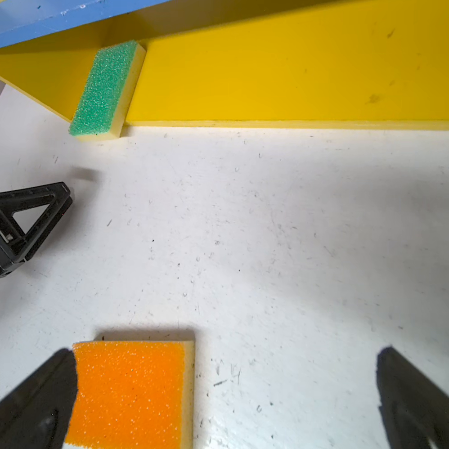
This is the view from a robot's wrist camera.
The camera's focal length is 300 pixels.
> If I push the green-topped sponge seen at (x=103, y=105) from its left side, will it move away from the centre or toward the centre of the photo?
toward the centre
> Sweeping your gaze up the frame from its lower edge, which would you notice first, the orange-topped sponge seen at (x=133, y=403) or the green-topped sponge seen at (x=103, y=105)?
the orange-topped sponge
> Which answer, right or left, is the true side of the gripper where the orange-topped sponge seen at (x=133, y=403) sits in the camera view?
left
